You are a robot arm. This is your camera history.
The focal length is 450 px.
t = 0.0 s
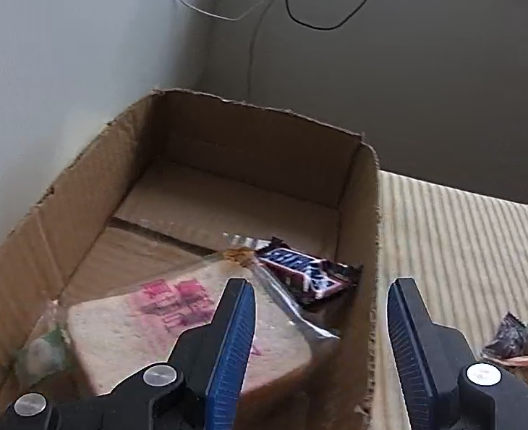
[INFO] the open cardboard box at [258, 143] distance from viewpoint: 13 in.
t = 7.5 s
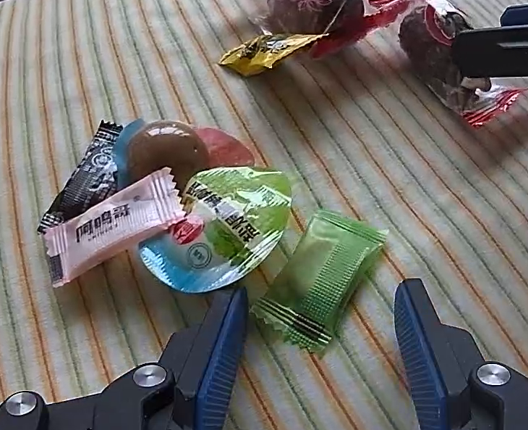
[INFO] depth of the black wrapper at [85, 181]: 6 in.
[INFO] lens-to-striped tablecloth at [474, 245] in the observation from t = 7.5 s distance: 6 in.
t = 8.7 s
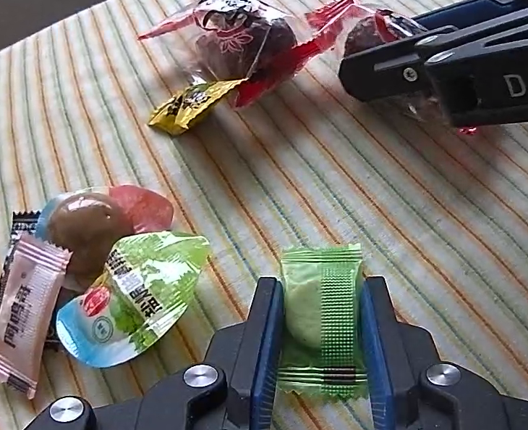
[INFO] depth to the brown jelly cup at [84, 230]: 5 in.
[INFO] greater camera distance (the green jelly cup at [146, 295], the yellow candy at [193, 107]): The yellow candy.
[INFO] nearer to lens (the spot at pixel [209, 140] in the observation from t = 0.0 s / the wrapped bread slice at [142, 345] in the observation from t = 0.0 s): The wrapped bread slice at [142, 345] in the observation from t = 0.0 s.
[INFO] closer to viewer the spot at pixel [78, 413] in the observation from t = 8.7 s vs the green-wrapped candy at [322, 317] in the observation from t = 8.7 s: The spot at pixel [78, 413] in the observation from t = 8.7 s.
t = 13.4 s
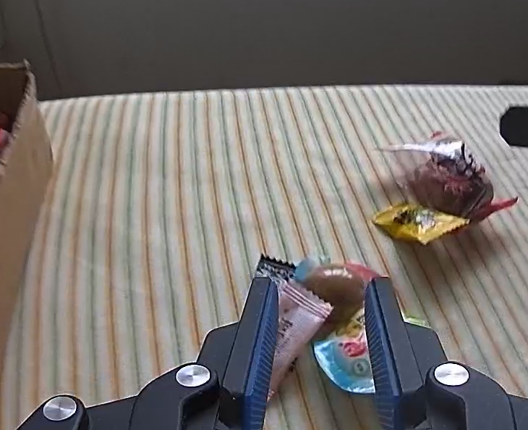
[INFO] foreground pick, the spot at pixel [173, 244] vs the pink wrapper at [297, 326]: The pink wrapper at [297, 326].
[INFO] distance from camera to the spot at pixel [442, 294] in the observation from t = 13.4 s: 8 in.
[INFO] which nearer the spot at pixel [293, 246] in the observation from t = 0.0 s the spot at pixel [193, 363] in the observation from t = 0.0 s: The spot at pixel [193, 363] in the observation from t = 0.0 s.
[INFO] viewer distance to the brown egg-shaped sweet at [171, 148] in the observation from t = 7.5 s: 6 in.
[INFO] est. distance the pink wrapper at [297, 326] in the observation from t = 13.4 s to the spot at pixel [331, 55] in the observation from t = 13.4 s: 25 in.
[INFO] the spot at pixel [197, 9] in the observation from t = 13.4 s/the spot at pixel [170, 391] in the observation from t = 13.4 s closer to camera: The spot at pixel [170, 391] in the observation from t = 13.4 s.
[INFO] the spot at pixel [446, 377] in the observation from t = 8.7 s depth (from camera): 3 in.
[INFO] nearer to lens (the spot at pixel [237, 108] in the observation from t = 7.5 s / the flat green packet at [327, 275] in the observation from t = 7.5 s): The flat green packet at [327, 275] in the observation from t = 7.5 s.
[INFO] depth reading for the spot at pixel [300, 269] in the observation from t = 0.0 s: 9 in.
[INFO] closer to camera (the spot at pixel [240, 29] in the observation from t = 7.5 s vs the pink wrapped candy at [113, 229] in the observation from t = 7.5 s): The pink wrapped candy at [113, 229] in the observation from t = 7.5 s.
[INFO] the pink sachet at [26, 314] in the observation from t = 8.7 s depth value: 5 in.
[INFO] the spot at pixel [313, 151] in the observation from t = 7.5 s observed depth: 6 in.
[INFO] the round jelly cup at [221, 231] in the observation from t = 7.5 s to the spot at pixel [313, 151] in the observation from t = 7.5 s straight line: 2 in.
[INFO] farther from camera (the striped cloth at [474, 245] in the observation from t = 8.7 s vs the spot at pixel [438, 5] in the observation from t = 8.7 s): The spot at pixel [438, 5] in the observation from t = 8.7 s.
